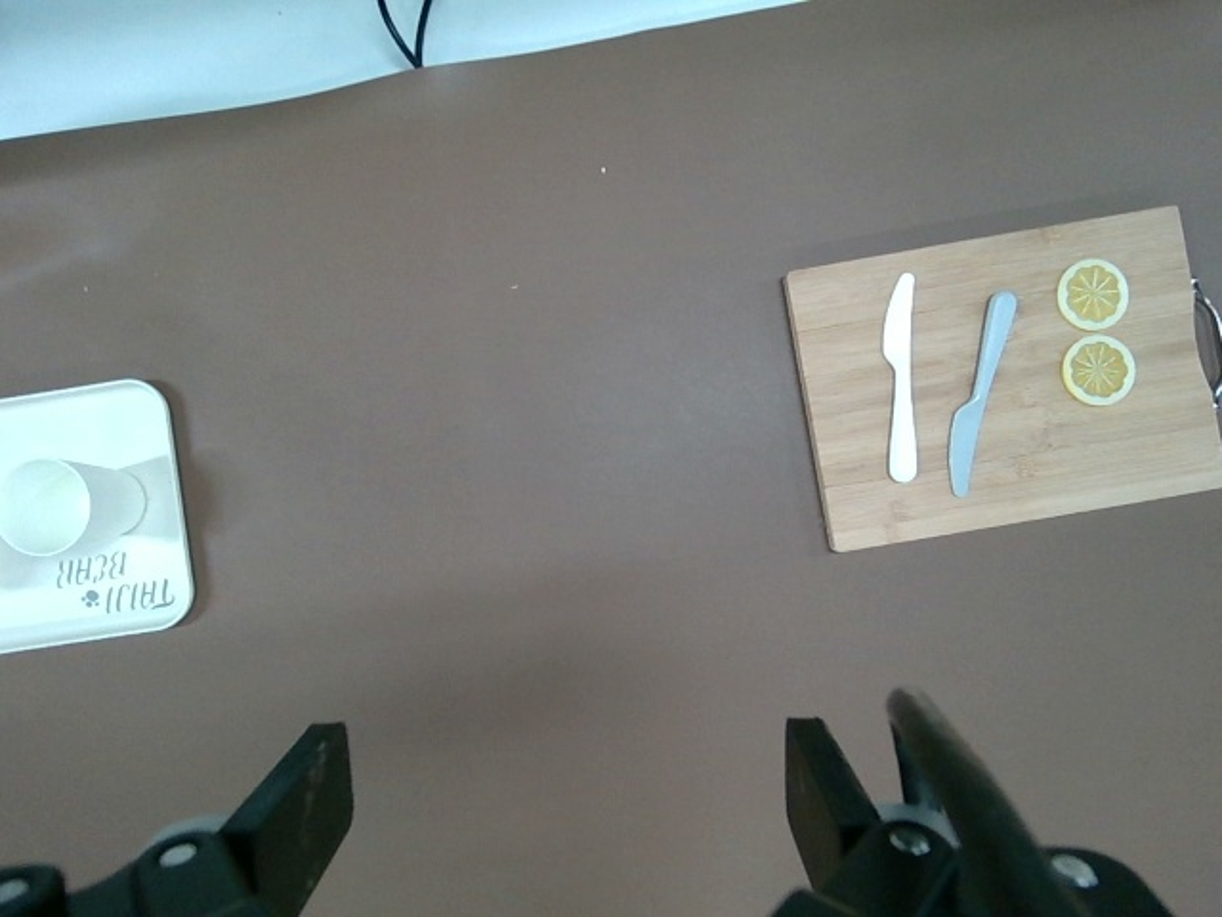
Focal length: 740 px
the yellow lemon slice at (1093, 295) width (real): 2.3 inches.
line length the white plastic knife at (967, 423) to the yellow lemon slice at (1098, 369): 4.7 inches.
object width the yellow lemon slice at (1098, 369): 2.3 inches.
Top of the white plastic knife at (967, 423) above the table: 0.7 inches.
